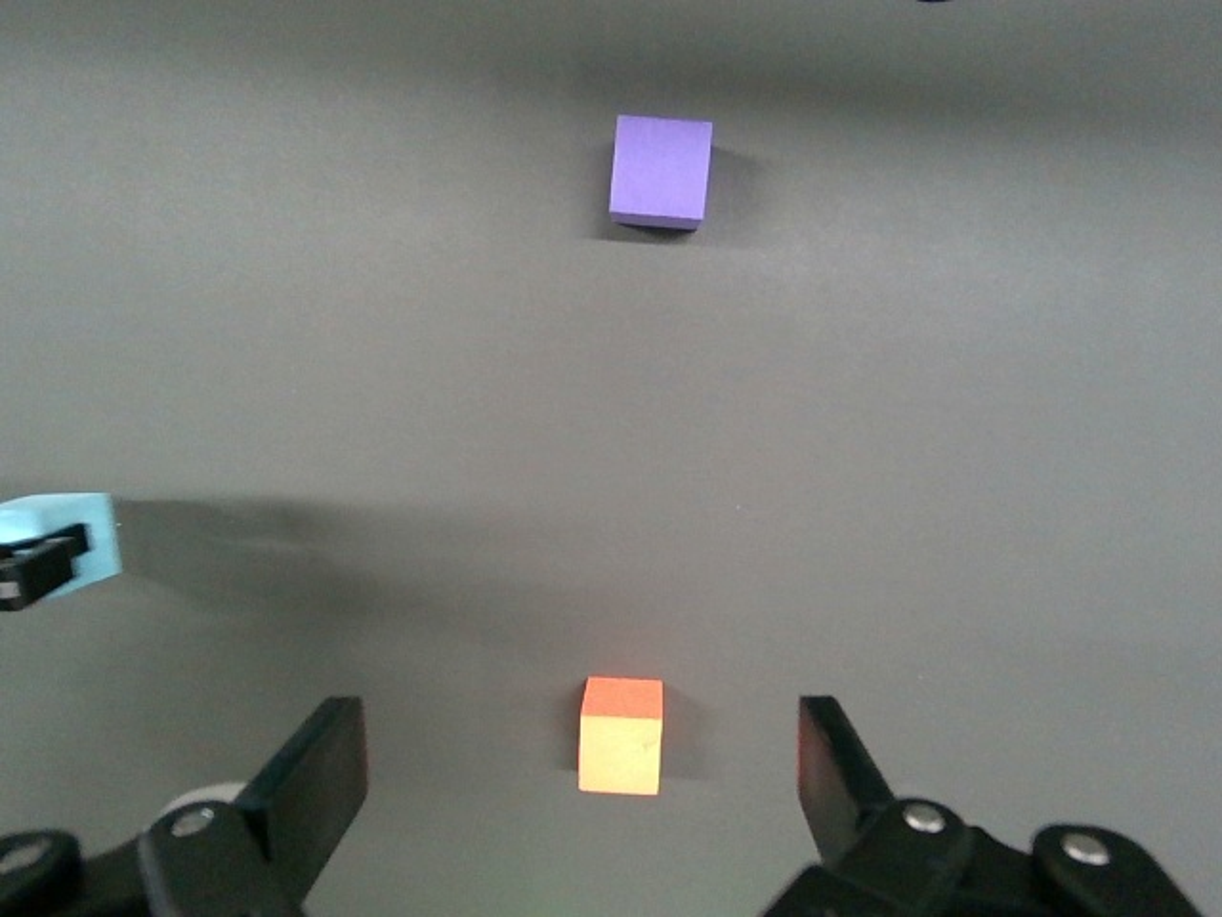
**In this image, is the orange block narrower than 100mm? Reply YES or NO.**
YES

